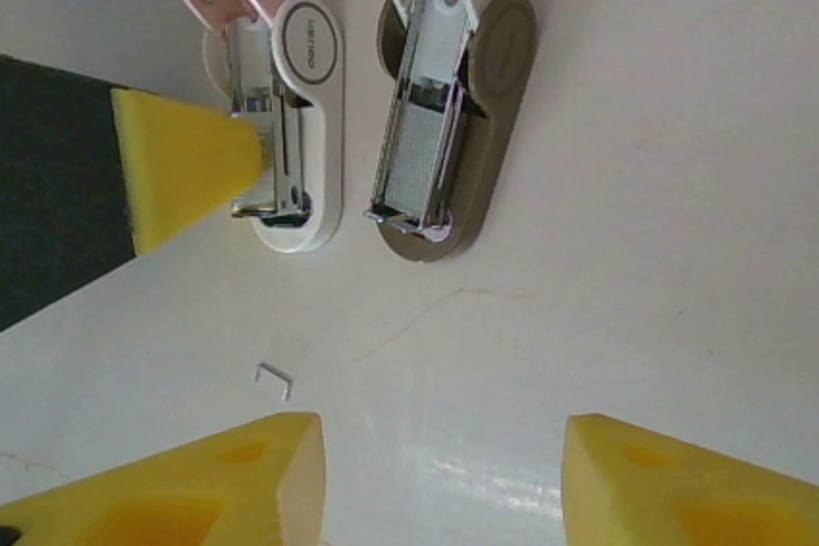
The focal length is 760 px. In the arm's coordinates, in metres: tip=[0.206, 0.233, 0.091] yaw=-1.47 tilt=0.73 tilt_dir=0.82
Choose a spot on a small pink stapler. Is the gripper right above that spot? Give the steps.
Small pink stapler: pixel (272, 49)
Going straight down, the gripper lands at: (632, 357)
Gap right in the picture ~ -0.083 m
Gap up in the picture ~ 0.071 m
Picture right, in the arm's axes = (cos(yaw), sin(yaw)) = (cos(-1.47), sin(-1.47)) = (0.101, -0.995)
Picture up, in the arm's axes = (-sin(yaw), cos(yaw)) = (0.995, 0.101)
Move = gap right * picture right + gap up * picture up = -0.083 * (0.101, -0.995) + 0.071 * (0.995, 0.101) = (0.062, 0.090) m
New position = tip + move = (0.206, 0.233) + (0.062, 0.090) = (0.268, 0.323) m
Distance to move = sqrt(0.062**2 + 0.090**2) = 0.109 m
Lined up (within 0.02 m)? 0.109 >= 0.02, so no
